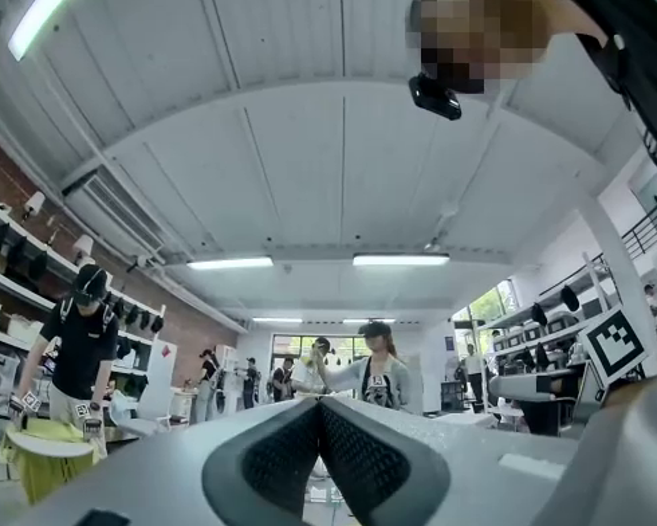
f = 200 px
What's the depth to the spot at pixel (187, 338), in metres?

about 3.697 metres

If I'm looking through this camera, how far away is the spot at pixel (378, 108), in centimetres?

about 138.5 centimetres

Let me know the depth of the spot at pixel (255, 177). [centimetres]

about 193.7 centimetres

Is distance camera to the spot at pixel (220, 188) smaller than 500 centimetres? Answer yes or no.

yes

